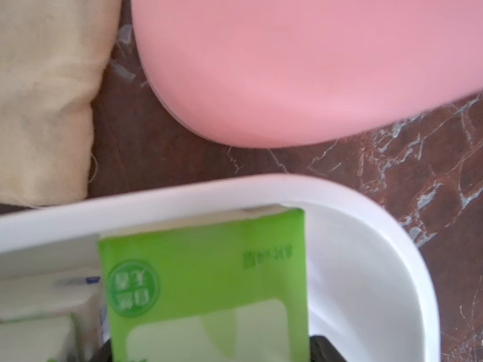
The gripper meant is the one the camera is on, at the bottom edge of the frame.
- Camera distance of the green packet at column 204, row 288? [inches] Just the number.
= 2.6
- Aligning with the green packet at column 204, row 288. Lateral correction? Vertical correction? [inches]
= 0.1 to the left, then 1.5 up
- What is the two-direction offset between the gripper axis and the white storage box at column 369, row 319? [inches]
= 2.0 to the right, then 0.4 up
